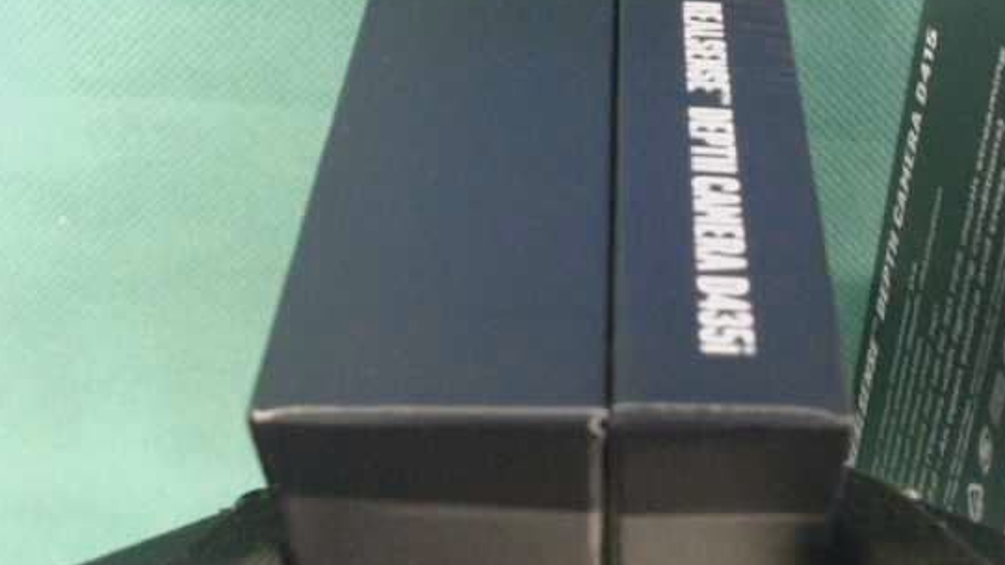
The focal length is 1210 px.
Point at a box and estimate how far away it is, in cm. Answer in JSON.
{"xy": [431, 400], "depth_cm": 8.9}
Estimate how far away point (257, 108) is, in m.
0.221
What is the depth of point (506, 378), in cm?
9.0
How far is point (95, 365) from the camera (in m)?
0.248
